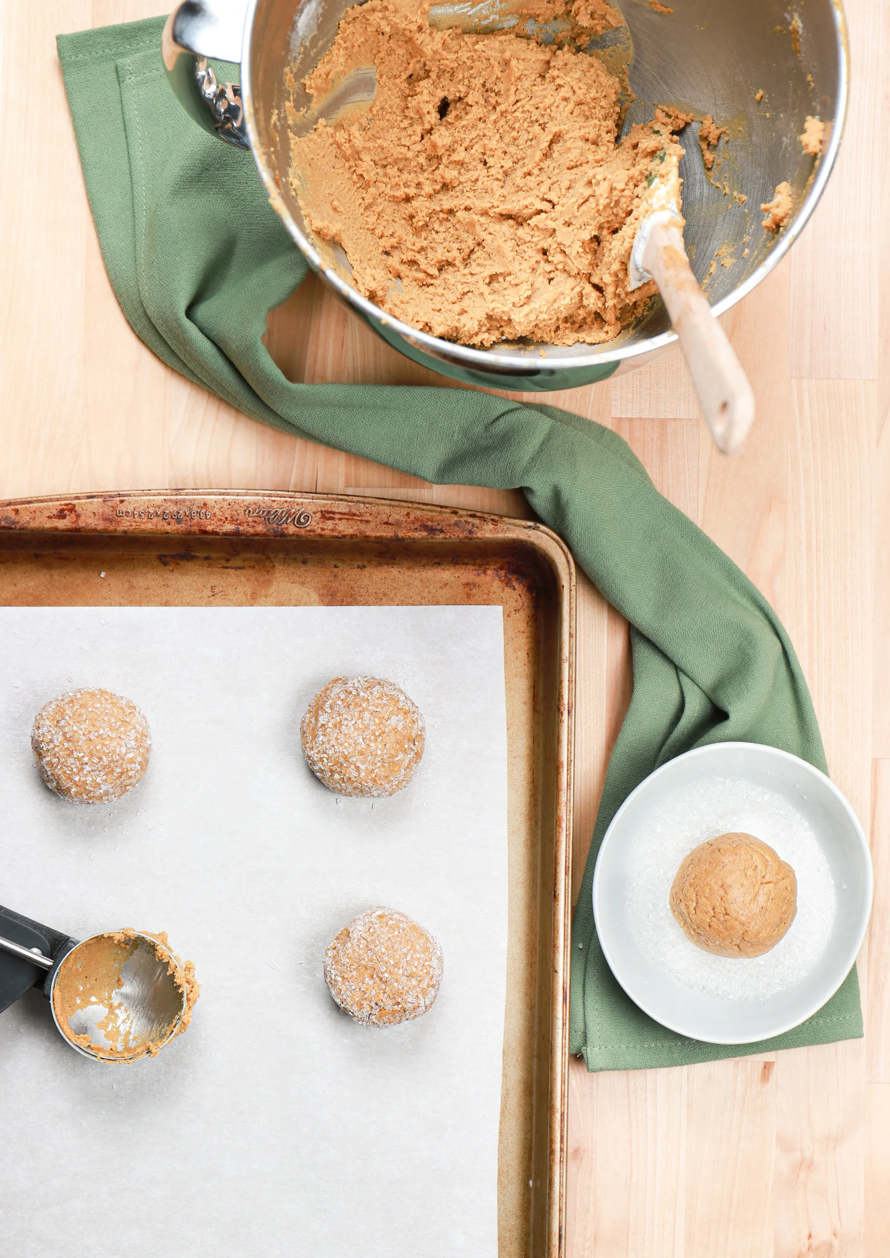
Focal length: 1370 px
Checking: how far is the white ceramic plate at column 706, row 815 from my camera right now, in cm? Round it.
Approximately 53 cm
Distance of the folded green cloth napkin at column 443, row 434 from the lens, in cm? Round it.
Approximately 51 cm
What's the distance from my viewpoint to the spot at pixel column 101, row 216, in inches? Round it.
Approximately 20 in
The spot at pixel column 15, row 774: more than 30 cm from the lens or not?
Yes
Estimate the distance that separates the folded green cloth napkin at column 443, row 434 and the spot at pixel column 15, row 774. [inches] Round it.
Approximately 8 in
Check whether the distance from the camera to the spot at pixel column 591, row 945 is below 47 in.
Yes
